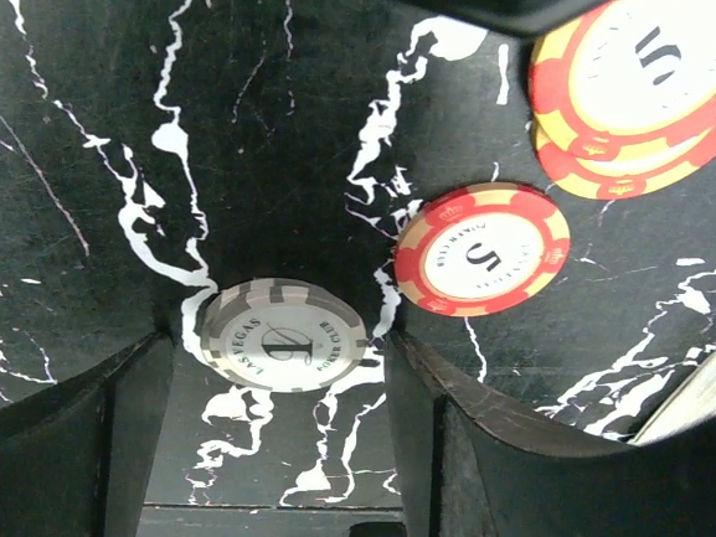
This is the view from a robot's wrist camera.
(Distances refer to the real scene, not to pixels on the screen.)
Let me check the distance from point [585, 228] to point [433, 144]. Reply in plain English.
About 4.4 centimeters, straight-line.

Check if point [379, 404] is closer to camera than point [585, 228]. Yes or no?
No.

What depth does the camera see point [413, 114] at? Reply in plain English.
10.5 centimeters.

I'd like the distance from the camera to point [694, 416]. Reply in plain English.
Maybe 17.2 centimeters.

